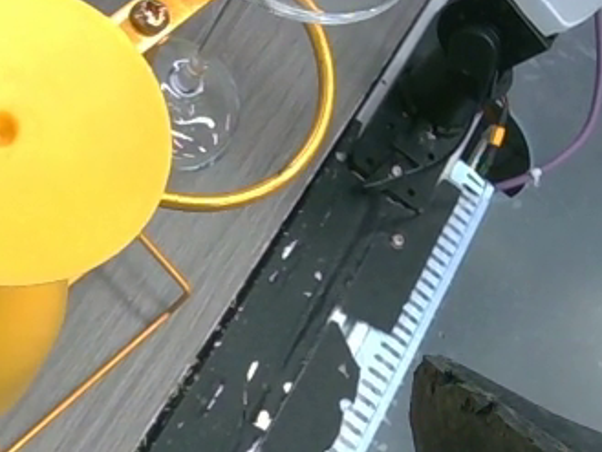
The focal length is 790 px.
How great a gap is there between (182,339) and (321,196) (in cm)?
15.9

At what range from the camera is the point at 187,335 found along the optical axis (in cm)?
52.0

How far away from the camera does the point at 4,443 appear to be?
446 mm

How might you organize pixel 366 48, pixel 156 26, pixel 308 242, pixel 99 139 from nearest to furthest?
pixel 99 139 < pixel 156 26 < pixel 308 242 < pixel 366 48

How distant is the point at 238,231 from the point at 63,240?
0.40 metres

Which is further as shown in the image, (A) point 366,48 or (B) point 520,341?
(A) point 366,48

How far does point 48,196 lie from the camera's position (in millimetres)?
163

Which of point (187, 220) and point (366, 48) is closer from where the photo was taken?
point (187, 220)

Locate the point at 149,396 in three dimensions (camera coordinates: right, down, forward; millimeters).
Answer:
(-98, 109, 494)

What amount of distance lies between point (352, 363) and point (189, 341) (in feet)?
0.39

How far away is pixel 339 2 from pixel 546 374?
48.6cm

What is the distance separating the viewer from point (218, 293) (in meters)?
0.54

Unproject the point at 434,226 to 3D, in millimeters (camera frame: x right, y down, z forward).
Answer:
(101, 1, 636)

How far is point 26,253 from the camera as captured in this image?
6.10 inches

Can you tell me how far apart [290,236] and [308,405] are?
122mm

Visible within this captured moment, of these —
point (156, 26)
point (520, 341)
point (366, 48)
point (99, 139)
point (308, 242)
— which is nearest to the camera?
point (99, 139)

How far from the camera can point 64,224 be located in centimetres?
16.1

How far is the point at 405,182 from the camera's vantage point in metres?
0.62

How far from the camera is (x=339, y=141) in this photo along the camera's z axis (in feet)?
2.06

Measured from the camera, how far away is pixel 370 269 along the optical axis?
0.60m

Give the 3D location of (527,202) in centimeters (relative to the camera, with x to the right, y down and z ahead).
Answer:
(18.5, -1.8, 68.9)

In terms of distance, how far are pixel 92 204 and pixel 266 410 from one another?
0.38 meters

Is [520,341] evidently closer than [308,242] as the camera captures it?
No
